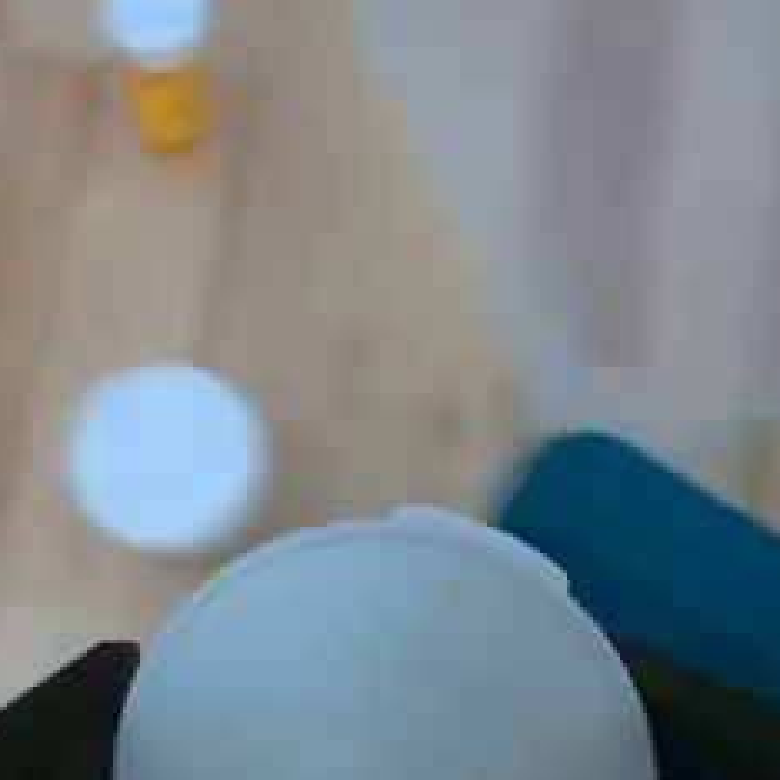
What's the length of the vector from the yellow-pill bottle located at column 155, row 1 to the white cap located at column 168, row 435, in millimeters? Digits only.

114

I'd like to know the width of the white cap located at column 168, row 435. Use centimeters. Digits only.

4.7

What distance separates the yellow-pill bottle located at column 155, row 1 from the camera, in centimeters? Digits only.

27.5

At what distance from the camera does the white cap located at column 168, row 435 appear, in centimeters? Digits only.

25.2

